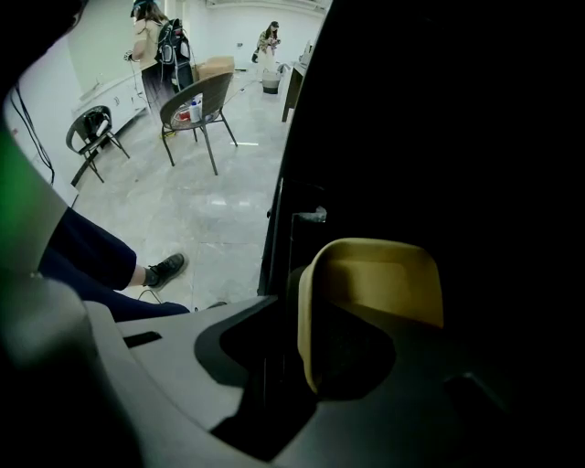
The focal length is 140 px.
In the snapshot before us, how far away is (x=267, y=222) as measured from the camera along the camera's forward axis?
33.72 inches

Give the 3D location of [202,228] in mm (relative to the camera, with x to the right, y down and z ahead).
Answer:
(-553, -16, 740)

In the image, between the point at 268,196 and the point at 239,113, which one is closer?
the point at 268,196

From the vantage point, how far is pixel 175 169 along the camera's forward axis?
859mm

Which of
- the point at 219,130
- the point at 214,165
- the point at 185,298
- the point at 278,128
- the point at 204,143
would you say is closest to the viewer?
the point at 185,298

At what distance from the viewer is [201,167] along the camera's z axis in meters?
0.915

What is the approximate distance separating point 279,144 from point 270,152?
0.164m

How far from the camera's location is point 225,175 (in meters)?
0.930

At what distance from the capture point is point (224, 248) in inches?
28.74

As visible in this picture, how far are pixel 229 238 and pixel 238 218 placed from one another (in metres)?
0.140

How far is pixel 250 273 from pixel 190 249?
0.380 metres

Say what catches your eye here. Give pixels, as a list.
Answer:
- yellow tub (375, 273)

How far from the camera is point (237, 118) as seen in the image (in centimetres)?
131.6

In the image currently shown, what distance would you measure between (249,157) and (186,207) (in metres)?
0.646

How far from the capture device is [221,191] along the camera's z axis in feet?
2.853

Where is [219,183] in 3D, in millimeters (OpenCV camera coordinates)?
(-537, -348, 893)

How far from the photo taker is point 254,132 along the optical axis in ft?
4.060

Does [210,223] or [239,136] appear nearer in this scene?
[210,223]
